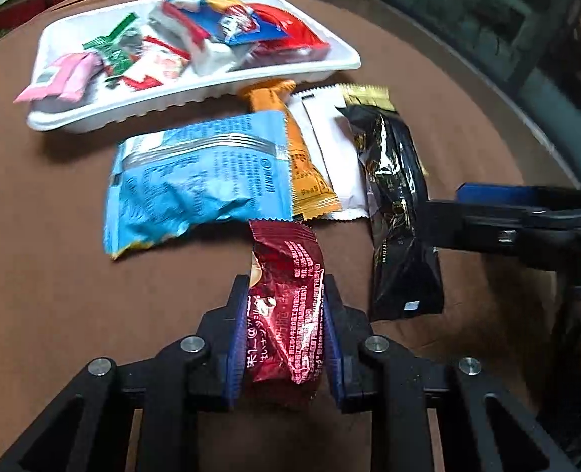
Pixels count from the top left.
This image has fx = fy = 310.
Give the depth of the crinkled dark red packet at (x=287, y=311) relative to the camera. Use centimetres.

About 10.5 cm

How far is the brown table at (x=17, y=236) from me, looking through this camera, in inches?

About 5.6 in

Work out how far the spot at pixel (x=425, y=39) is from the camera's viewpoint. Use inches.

About 80.5 in

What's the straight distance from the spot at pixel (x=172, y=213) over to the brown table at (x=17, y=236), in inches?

About 4.6 in

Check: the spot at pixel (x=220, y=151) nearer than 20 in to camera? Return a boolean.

True

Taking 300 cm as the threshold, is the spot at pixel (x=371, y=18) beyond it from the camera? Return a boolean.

False

